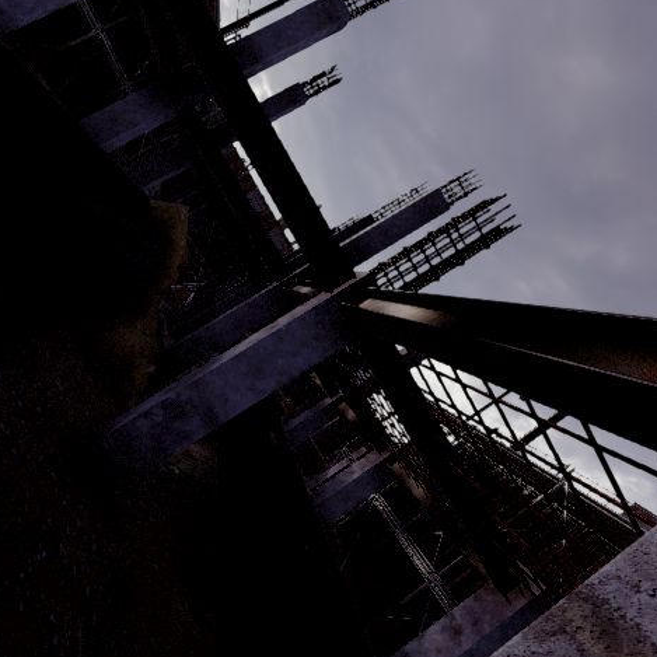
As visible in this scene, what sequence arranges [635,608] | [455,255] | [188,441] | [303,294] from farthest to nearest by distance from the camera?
1. [303,294]
2. [455,255]
3. [188,441]
4. [635,608]

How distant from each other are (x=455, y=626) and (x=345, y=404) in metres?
9.52

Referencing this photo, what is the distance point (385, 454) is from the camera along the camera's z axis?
11415 millimetres

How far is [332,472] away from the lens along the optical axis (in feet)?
72.2

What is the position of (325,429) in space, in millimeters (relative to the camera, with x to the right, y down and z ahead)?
(-245, 5842, 26849)

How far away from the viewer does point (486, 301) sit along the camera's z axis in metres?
2.98

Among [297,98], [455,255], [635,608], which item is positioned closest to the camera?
[635,608]

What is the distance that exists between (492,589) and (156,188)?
32.9 meters

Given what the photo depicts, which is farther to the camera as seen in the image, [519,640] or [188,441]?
[188,441]

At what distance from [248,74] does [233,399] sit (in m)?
8.04

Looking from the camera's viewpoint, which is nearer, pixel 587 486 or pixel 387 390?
pixel 587 486

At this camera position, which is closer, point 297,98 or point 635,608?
point 635,608

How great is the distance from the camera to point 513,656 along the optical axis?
932mm

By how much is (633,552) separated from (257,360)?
4.45 meters

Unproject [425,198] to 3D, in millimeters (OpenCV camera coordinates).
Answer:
(2296, -3152, 10705)

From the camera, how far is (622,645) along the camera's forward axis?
86 cm

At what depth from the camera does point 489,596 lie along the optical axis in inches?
270

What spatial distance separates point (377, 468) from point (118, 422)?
24.4 feet

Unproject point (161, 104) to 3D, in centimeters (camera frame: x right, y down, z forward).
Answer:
(-355, -477, 903)

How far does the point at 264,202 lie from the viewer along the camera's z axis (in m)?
40.9

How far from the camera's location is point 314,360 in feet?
17.6

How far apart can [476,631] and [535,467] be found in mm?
7354

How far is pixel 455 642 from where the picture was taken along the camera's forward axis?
21.4ft
